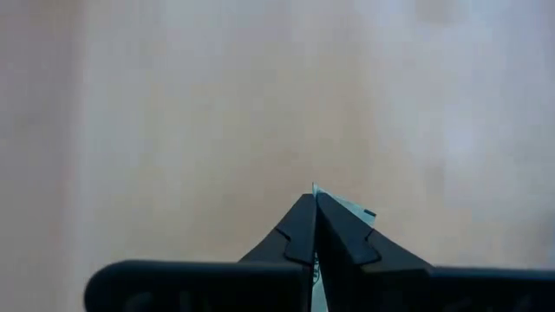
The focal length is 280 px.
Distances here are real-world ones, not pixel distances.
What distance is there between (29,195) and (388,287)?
0.647 feet

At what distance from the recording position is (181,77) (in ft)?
0.610

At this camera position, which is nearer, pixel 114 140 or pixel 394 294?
pixel 394 294

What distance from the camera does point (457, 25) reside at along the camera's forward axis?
0.765 feet

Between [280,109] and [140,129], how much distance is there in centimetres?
9.1

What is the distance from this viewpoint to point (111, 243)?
0.533 ft

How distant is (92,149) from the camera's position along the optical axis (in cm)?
16.9

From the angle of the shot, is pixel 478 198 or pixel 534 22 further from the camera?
pixel 534 22

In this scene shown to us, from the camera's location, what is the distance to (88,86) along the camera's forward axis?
175 millimetres

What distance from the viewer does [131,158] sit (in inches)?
6.77

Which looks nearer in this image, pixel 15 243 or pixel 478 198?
pixel 15 243

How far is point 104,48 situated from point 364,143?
0.186 meters

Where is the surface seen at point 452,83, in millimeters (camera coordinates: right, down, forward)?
(138, -60, 223)

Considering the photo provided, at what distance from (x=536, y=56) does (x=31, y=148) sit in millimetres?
387

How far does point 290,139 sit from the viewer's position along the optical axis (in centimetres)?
19.2

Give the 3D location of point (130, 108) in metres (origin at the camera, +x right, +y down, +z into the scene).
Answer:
(-0.095, -0.032, 0.177)

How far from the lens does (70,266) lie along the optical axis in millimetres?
157

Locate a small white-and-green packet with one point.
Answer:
(362, 209)
